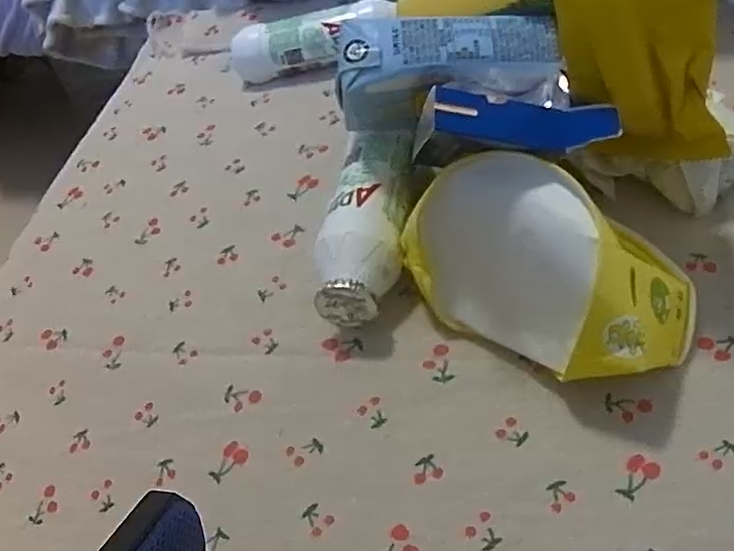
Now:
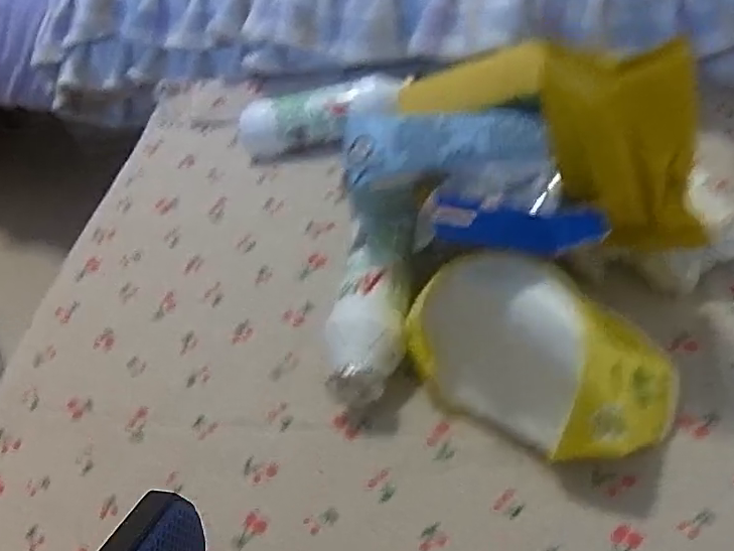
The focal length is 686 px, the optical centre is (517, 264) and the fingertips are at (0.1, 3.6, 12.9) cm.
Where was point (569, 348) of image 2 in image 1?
[579, 255]
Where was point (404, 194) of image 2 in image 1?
[401, 102]
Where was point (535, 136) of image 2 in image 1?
[542, 39]
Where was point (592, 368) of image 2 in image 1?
[605, 276]
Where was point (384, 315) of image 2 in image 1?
[378, 229]
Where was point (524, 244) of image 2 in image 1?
[530, 141]
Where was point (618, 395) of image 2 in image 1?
[634, 306]
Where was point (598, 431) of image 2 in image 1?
[613, 345]
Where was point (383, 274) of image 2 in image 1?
[378, 187]
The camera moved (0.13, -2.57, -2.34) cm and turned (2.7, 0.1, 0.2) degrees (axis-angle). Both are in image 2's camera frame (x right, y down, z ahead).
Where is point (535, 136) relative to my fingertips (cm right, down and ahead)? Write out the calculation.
Match in image 1: (542, 39)
Lens distortion: too large to triangulate
Depth ≈ 32.5 cm
Right of the camera = (x - centre x) * depth / focal length = (535 - 517) * 32.5 / 686 = 0.9 cm
Down from the camera = (y - centre y) * depth / focal length = (136 - 264) * 32.5 / 686 = -6.1 cm
Offset = (right, down, depth) - fingertips = (0.9, -6.1, 32.5) - (0.1, 3.6, 12.9) = (0.8, -9.7, 19.6) cm
Between the fingers? no
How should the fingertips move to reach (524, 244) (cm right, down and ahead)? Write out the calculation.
Match in image 1: (530, 141)
Lens distortion: small
With the camera's turn undone = (530, 141) rotated by (-2.7, -0.1, -0.2) degrees = (528, 174)
Parallax in y = 174 - 244 = -70 px
Pixels from centre = 174 - 264 = -90 px
Depth = (focal length * move down - pixels from centre * move ahead) / parallax = (686 * (-2.57) - (-90) * (-2.34)) / (-70) = (-1763.02 - 210.6) / (-70) = -1973.62 / (-70) = 28.2 cm
Right of the camera = (x - centre x) * depth / focal length = (524 - 517) * 28.2 / 686 = 0.3 cm
Down from the camera = (y - centre y) * depth / focal length = (244 - 264) * 28.2 / 686 = -0.8 cm
Offset = (right, down, depth) - fingertips = (0.3, -0.8, 28.2) - (0.1, 3.6, 12.9) = (0.2, -4.4, 15.3) cm
Between the fingers? no
